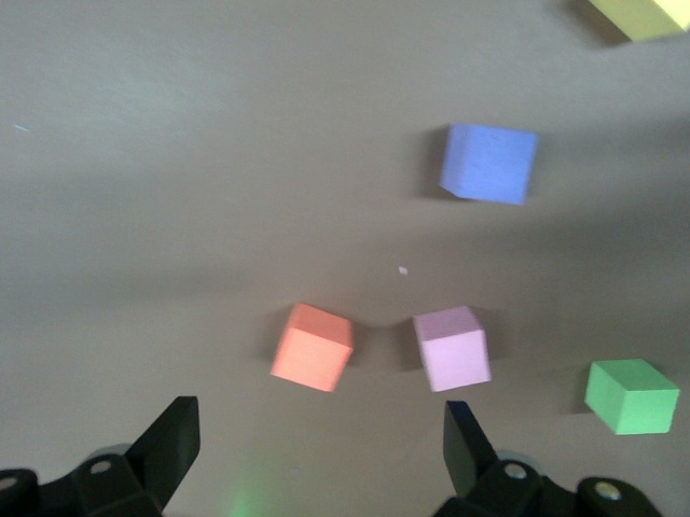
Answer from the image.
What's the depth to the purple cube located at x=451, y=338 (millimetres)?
419 mm from the camera.
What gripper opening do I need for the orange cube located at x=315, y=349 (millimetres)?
It's about 70 mm across.
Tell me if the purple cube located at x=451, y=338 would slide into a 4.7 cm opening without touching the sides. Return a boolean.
false
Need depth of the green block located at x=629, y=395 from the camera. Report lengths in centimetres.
About 44.2 cm from the camera.
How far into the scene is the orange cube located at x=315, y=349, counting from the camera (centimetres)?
Close to 41.7 cm.
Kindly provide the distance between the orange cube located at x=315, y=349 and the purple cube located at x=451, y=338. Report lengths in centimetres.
Around 13.7 cm, point to point.
